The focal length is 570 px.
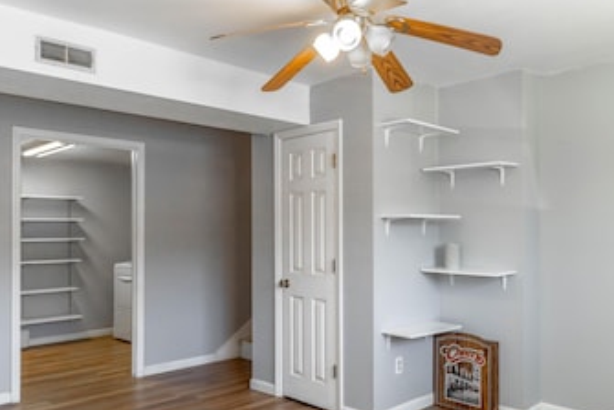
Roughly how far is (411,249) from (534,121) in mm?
1211

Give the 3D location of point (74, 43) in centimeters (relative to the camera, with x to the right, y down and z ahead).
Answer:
(-118, -82, 304)

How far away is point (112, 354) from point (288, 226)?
2954 millimetres

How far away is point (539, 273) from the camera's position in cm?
382

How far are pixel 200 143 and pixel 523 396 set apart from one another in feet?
12.3

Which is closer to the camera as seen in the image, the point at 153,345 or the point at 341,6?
the point at 341,6

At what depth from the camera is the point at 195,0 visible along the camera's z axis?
2743mm

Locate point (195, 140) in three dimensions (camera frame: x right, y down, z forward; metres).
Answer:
(-1.08, -0.63, 5.70)

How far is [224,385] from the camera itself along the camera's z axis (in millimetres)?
4801

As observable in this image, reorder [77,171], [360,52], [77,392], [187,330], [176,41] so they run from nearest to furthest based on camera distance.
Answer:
[360,52] → [176,41] → [77,392] → [187,330] → [77,171]

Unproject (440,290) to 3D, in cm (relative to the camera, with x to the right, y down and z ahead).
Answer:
(101, 64, 421)

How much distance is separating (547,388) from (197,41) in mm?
3177

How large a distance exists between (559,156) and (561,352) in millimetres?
1319

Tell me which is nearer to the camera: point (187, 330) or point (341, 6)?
point (341, 6)

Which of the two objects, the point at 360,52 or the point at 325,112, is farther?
the point at 325,112

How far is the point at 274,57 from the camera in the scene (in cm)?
355

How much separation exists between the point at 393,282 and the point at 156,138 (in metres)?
2.76

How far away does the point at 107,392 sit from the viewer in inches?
183

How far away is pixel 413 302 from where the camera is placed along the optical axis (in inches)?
159

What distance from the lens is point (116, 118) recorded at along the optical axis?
204 inches

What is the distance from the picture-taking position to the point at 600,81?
11.8ft

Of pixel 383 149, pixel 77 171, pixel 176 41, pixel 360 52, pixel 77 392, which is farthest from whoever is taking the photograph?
pixel 77 171

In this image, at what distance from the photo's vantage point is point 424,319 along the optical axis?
4104mm
